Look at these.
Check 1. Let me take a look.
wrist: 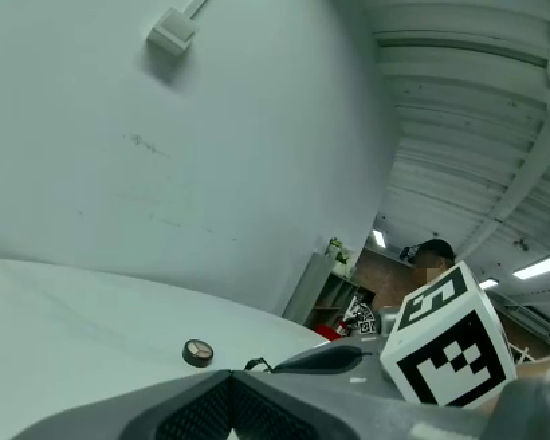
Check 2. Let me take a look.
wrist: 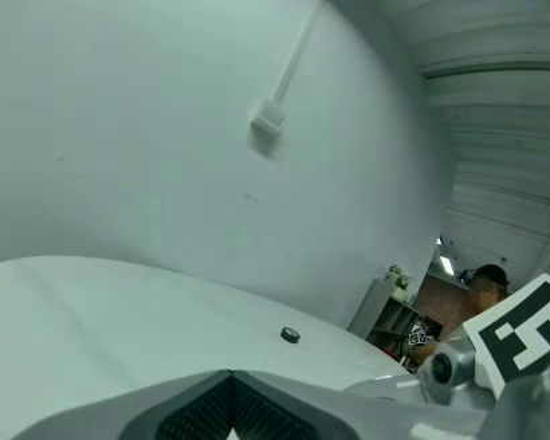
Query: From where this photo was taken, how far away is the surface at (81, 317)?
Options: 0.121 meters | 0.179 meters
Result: 0.179 meters
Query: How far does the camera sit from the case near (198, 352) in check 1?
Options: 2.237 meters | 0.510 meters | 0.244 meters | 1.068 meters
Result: 0.244 meters
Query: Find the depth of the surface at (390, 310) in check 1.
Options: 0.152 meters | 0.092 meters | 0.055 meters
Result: 0.152 meters
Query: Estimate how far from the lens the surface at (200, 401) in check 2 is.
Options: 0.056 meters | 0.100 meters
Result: 0.056 meters
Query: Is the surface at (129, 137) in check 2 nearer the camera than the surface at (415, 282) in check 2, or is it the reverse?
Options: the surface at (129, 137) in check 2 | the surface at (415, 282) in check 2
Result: the surface at (129, 137) in check 2
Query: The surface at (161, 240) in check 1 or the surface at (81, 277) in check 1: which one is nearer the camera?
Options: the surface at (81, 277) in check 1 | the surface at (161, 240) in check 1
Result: the surface at (81, 277) in check 1
